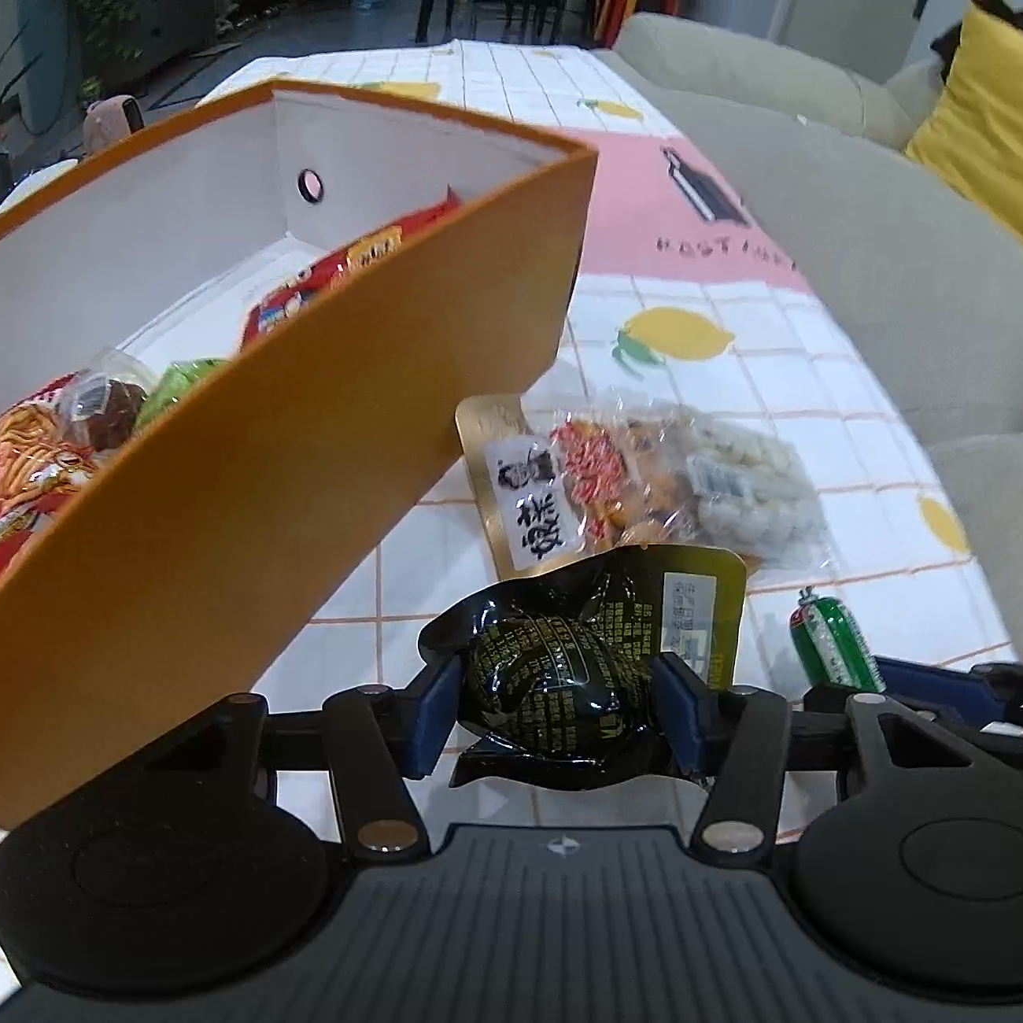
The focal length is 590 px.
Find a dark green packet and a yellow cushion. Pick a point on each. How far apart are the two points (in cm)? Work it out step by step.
Dark green packet: at (552, 651), depth ≈ 14.0 cm
Yellow cushion: at (976, 140), depth ≈ 62.8 cm
Gap across the image ≈ 96.3 cm
Depth gap = 62.8 − 14.0 = 48.8 cm
Straight-line distance = √(gap across the image² + depth gap²) = √(96.3² + 48.8²) = 108.0 cm
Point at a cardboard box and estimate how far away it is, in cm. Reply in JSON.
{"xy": [172, 581], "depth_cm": 11.9}
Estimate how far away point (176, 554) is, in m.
0.117
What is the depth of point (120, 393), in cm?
18.3
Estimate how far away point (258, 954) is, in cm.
3.8
